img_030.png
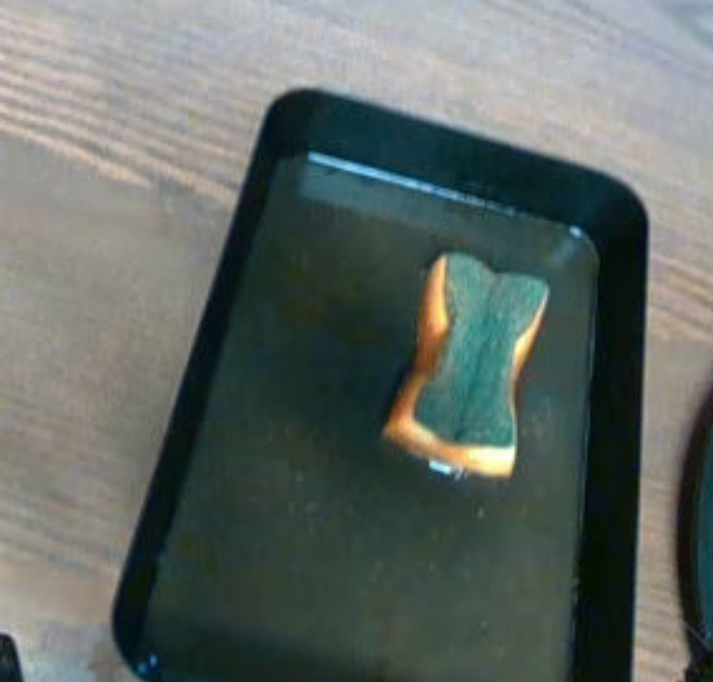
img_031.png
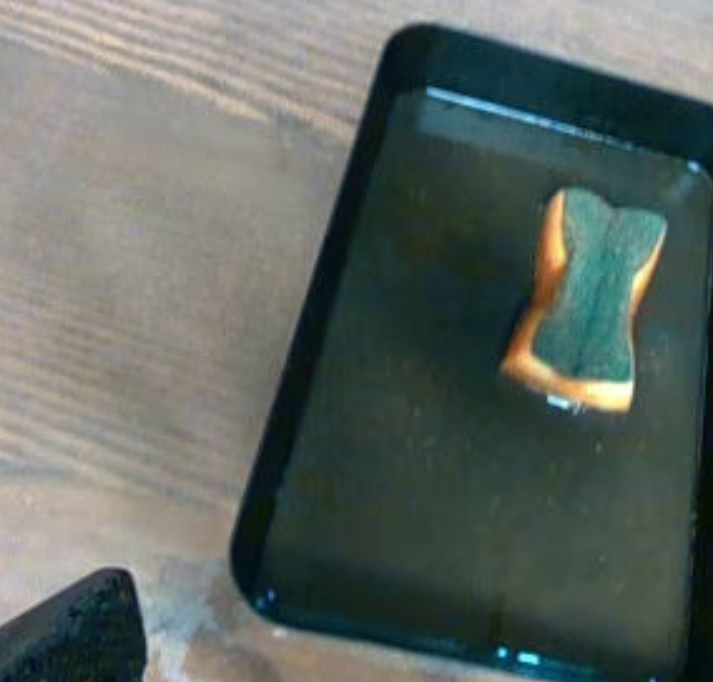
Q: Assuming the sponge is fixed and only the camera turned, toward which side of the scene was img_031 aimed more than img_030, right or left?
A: Left.
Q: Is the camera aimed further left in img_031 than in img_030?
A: Yes.
